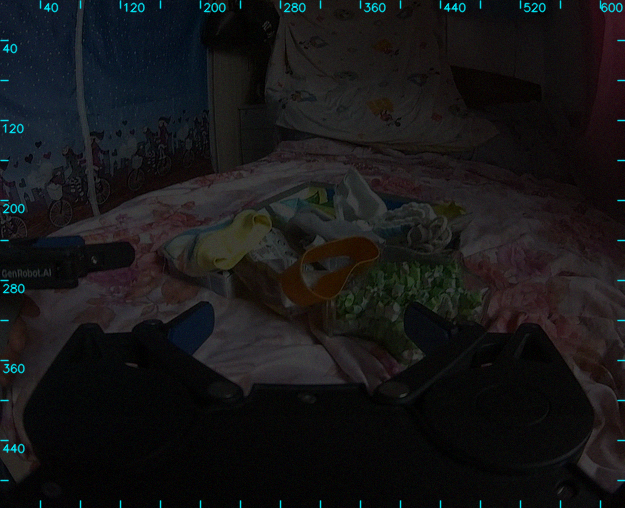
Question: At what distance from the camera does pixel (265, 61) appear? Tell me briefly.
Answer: Approximately 1.55 metres.

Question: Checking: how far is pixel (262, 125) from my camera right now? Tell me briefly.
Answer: 1.57 metres.

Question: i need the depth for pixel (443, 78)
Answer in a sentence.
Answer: Its depth is about 1.10 metres.

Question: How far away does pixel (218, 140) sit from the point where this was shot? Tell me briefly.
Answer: Close to 1.50 metres.

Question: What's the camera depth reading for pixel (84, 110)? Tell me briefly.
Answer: Estimated at 0.65 metres.

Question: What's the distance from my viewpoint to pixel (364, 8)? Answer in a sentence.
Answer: I'd say 1.27 metres.

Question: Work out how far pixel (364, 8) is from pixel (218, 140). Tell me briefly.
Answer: About 1.17 metres apart.

